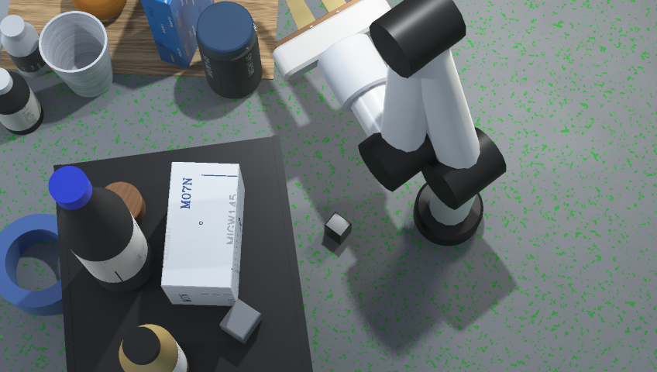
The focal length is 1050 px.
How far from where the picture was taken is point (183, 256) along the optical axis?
3.106 feet

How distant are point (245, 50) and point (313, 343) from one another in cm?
36.2

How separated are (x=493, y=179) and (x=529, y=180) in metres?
0.199

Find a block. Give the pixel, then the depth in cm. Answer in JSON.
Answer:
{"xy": [338, 228], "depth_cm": 128.0}

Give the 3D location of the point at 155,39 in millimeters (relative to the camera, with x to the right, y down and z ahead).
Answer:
(-220, -185, 1334)

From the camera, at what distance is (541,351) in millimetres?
1268

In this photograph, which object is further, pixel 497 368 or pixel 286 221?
pixel 497 368

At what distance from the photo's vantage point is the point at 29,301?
123.8cm

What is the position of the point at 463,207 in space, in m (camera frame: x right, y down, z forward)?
(0.157, 0.025, 1.221)

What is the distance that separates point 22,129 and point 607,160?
0.749 metres

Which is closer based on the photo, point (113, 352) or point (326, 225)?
point (113, 352)

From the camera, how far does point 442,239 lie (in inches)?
50.52

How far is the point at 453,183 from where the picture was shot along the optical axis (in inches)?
44.31

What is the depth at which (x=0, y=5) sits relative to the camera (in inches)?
91.81

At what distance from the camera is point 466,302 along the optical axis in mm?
1287

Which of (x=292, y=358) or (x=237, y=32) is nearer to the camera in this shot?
(x=292, y=358)

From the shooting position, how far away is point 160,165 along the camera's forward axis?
3.459 feet

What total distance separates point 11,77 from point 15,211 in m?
0.173
